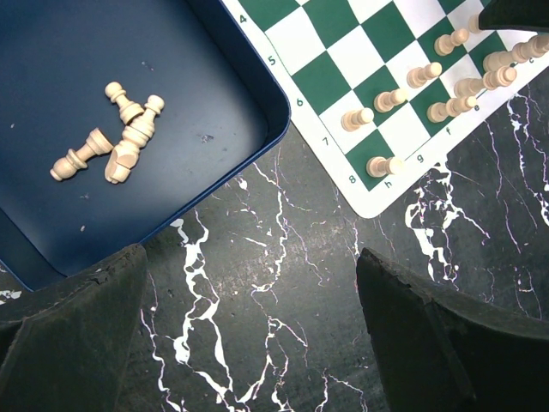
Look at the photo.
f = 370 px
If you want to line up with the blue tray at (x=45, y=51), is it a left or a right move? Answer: The side of the gripper that the blue tray at (x=45, y=51) is on is the left.
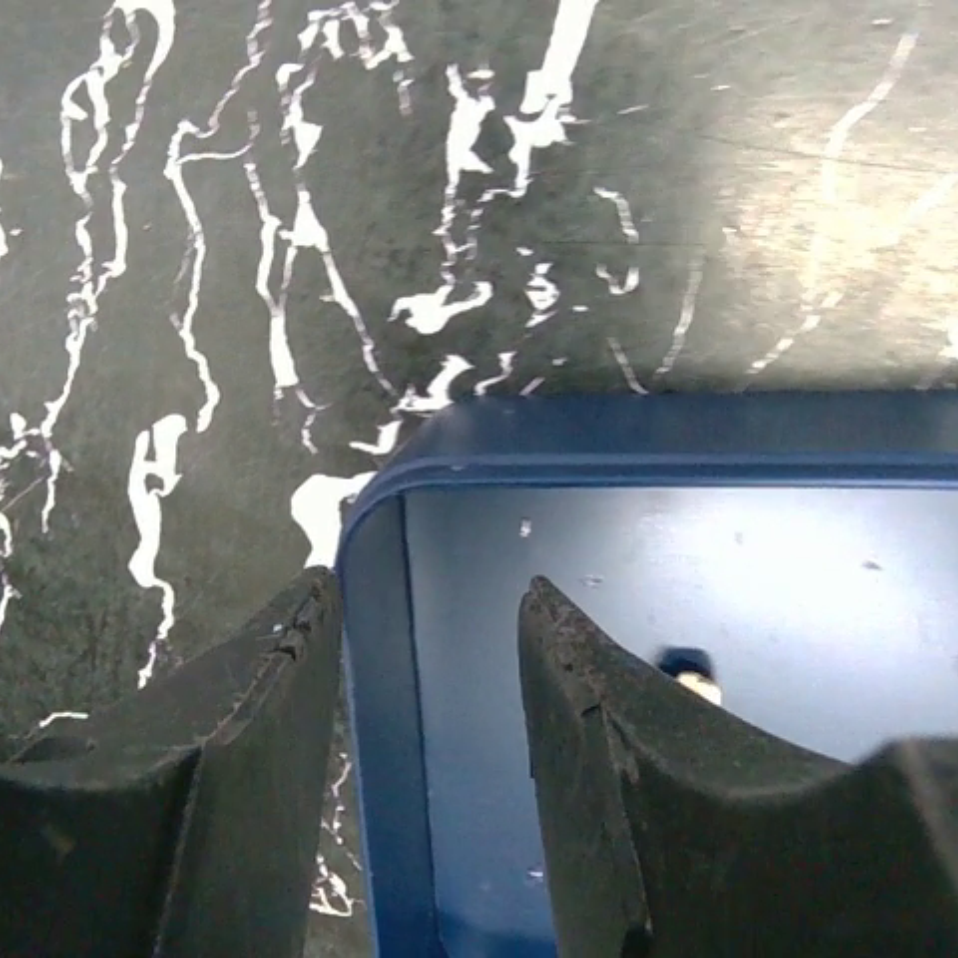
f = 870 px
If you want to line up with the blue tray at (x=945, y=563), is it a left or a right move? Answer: The side of the gripper that the blue tray at (x=945, y=563) is on is the right.
